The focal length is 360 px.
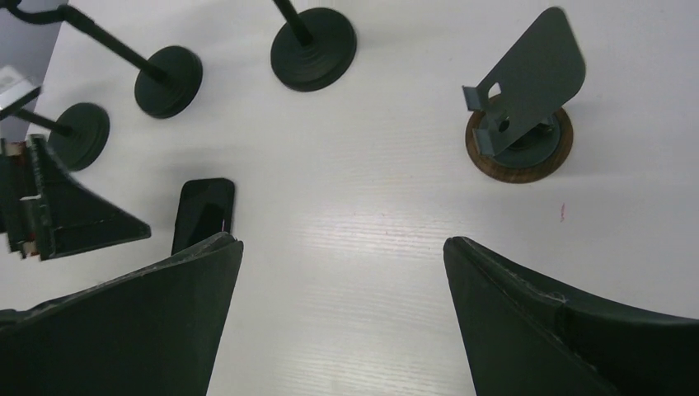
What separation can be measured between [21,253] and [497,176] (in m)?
0.41

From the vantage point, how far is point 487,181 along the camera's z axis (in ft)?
1.12

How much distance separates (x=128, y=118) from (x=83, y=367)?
0.57m

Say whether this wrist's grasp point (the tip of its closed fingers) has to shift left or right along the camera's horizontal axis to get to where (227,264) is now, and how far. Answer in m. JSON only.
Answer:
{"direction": "left", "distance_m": 0.043}

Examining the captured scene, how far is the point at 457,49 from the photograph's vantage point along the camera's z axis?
0.38 m

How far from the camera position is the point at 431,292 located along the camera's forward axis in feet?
1.09

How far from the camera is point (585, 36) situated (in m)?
0.34

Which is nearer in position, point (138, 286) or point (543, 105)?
point (138, 286)

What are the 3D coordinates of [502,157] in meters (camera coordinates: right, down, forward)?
(0.145, -0.036, 0.329)

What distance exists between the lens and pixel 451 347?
1.036 ft

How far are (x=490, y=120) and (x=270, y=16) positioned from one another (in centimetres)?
34.7

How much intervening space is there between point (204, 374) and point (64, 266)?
524 mm

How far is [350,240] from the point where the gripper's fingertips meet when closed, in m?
0.22

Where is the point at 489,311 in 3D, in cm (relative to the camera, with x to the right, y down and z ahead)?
(4.3, 3.4, 10.6)

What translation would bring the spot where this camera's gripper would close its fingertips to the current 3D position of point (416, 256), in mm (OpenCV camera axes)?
(70, 40, 195)

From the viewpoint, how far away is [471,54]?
378mm

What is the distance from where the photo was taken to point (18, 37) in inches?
25.61

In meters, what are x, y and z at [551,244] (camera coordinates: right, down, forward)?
(0.179, 0.042, 0.310)

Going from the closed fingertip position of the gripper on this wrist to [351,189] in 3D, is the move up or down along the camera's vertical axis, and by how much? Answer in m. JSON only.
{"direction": "up", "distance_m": 0.026}

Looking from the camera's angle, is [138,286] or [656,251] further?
[656,251]

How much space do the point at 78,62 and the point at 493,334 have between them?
0.77 meters

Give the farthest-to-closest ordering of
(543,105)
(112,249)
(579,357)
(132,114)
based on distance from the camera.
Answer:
(132,114) → (112,249) → (543,105) → (579,357)

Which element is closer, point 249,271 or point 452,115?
point 452,115

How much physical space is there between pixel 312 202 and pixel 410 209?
0.11 m

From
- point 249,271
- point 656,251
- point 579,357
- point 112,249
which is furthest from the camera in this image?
point 112,249

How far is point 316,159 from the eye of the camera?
0.41 meters

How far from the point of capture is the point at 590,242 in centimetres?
30.0
